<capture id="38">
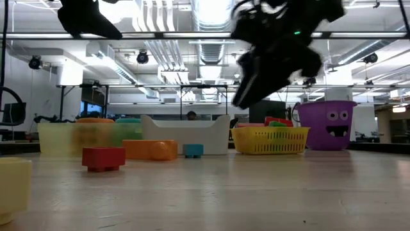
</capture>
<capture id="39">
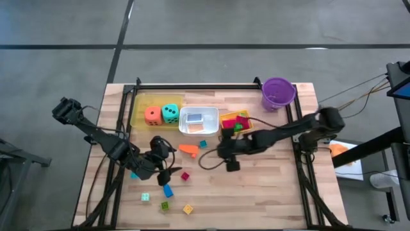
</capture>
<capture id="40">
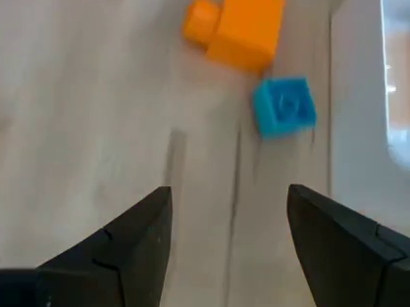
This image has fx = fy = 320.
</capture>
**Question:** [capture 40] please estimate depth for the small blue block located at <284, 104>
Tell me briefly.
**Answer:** About 7.9 in from the camera.

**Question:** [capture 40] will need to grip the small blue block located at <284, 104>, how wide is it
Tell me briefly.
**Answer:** Approximately 1.5 in.

